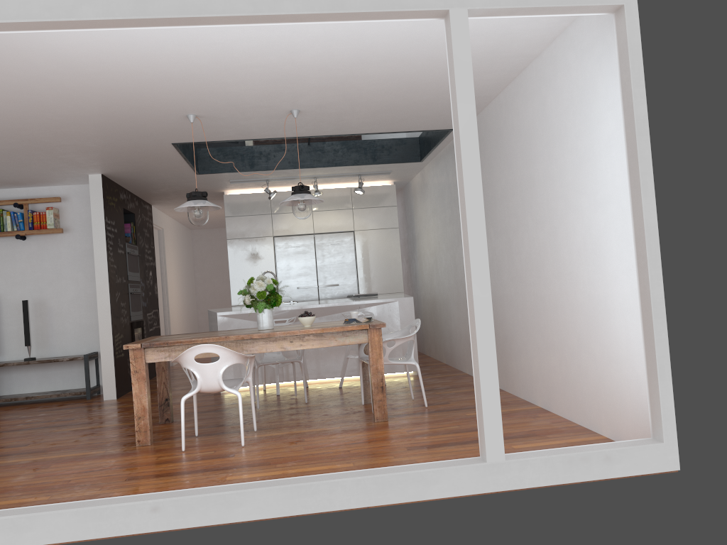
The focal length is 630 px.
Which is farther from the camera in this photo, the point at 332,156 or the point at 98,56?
the point at 332,156

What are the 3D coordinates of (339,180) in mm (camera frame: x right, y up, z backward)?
(-335, 1258, -8613)

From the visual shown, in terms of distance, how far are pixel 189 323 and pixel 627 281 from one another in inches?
388

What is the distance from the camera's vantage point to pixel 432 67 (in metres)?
4.41

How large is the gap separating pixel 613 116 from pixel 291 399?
12.8ft

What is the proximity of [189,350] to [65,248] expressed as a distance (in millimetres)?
4087

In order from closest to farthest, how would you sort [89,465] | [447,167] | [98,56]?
[98,56]
[89,465]
[447,167]

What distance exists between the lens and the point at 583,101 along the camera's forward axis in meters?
3.74

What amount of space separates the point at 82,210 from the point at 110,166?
112cm

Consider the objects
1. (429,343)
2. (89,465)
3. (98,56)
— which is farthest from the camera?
(429,343)

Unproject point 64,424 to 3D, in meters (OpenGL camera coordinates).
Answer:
(-2.66, -1.36, -5.62)

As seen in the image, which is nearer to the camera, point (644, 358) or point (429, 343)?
point (644, 358)

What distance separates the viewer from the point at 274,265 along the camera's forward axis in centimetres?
869

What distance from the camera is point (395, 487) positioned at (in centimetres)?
290

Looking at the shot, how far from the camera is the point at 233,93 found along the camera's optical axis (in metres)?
4.62

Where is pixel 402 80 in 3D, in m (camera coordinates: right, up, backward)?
(0.29, 1.41, -4.63)

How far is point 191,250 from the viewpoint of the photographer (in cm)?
1292

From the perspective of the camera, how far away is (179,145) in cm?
621

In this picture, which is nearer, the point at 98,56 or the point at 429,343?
the point at 98,56

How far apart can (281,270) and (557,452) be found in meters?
6.19

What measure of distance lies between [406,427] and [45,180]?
520 centimetres

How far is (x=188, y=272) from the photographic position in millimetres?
12367

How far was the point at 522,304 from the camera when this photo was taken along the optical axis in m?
4.99
